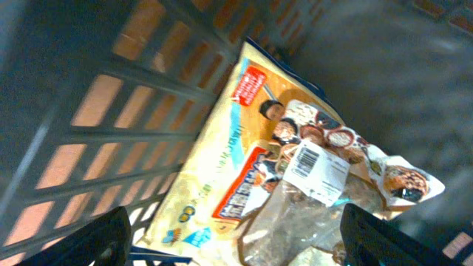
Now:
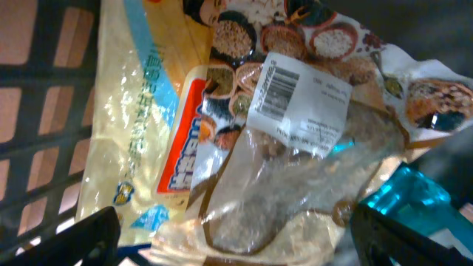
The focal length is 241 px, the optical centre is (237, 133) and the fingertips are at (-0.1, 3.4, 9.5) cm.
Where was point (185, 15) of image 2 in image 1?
[260, 113]
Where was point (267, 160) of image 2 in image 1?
[293, 203]
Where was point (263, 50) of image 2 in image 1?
[300, 138]
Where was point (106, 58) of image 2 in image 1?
[211, 130]
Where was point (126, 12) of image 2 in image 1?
[229, 108]
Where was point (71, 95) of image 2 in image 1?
[178, 146]
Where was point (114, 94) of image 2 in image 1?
[208, 149]
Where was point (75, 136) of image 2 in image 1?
[170, 169]
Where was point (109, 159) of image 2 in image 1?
[186, 188]
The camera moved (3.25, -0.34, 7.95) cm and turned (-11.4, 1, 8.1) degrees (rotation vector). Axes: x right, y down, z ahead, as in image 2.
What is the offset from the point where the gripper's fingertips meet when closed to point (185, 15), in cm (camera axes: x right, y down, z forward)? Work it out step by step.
Match in image 1: (260, 113)
Lens distortion: small
Corrected for the turn = (260, 113) rotated by (11.4, -1, -8.1) degrees = (250, 61)
Parallax in x = 250 - 185 = 65 px
Pixels from centre = 250 - 237 = 13 px
Depth = (focal length * move right - pixels from centre * move ahead) / parallax = (241 * 3.25 - 13 * 7.95) / 65 = (783.25 - 103.35) / 65 = 679.9 / 65 = 10.5 cm
Right of the camera = (x - centre x) * depth / focal length = (185 - 237) * 10.5 / 241 = -2.3 cm
Down from the camera = (y - centre y) * depth / focal length = (15 - 133) * 10.5 / 241 = -5.1 cm
From the fingertips = (right, down, depth) - fingertips = (-2.3, -5.1, 10.5) - (-0.1, 3.4, 9.5) = (-2.2, -8.5, 1.0) cm
Between the fingers? no
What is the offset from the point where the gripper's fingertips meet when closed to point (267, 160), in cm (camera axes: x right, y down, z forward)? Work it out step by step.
Match in image 1: (293, 203)
Lens distortion: small
Corrected for the turn = (293, 203) rotated by (11.4, -1, -8.1) degrees = (292, 145)
Parallax in x = 292 - 267 = 25 px
Pixels from centre = 292 - 237 = 55 px
Depth = (focal length * move right - pixels from centre * move ahead) / parallax = (241 * 3.25 - 55 * 7.95) / 25 = (783.25 - 437.25) / 25 = 346 / 25 = 13.8 cm
Right of the camera = (x - centre x) * depth / focal length = (267 - 237) * 13.8 / 241 = 1.7 cm
Down from the camera = (y - centre y) * depth / focal length = (160 - 133) * 13.8 / 241 = 1.5 cm
From the fingertips = (right, down, depth) - fingertips = (1.7, 1.5, 13.8) - (-0.1, 3.4, 9.5) = (1.8, -1.9, 4.3) cm
Between the fingers? no
